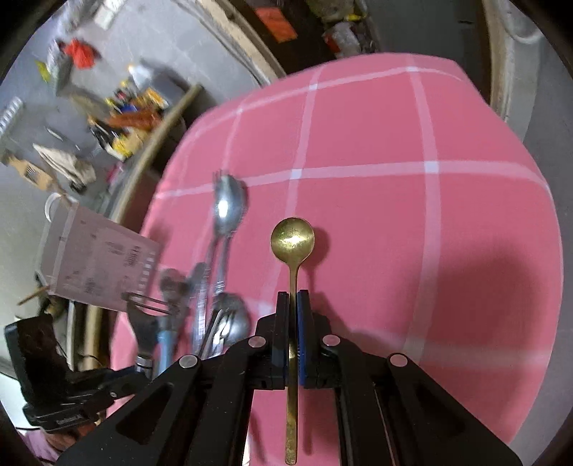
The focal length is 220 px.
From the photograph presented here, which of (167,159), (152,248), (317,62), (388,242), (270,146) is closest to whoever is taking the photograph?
(388,242)

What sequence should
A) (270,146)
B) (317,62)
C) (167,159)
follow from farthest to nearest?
1. (317,62)
2. (167,159)
3. (270,146)

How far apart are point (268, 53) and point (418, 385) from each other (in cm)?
74.9

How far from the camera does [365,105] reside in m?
0.144

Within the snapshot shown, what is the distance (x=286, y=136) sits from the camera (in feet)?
0.600

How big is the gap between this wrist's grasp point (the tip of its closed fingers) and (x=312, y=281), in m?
0.018

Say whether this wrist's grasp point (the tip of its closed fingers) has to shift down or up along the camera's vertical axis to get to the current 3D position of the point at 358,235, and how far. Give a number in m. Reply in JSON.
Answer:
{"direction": "up", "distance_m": 0.040}

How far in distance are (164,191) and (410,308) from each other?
1.178ft

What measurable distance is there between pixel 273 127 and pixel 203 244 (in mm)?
135

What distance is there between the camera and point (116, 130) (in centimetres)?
57.4

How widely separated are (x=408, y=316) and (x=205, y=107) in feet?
2.876

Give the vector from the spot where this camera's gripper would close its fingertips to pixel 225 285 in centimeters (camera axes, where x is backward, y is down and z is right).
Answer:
(-4.3, -0.1, -5.2)

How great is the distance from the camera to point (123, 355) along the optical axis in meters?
0.226

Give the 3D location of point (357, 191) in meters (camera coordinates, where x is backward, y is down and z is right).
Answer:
(-0.132, -0.032, 0.044)

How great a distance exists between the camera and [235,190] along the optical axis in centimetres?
18.3

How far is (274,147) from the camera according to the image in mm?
189

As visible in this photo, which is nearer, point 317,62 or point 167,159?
point 167,159

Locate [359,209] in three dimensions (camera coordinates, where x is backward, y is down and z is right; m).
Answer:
(-0.128, -0.020, 0.043)

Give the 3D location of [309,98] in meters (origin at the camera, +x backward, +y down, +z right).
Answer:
(-0.179, -0.138, 0.021)

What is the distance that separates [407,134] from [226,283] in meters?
0.176

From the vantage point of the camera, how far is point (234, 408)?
45 mm

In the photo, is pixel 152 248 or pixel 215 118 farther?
pixel 215 118

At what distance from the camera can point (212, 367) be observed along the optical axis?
0.066 m

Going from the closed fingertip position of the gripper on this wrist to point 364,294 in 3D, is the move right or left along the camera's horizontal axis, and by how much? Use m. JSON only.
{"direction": "right", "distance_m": 0.038}

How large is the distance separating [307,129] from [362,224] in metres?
0.102

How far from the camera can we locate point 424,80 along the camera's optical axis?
115mm

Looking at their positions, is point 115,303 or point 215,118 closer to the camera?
point 115,303
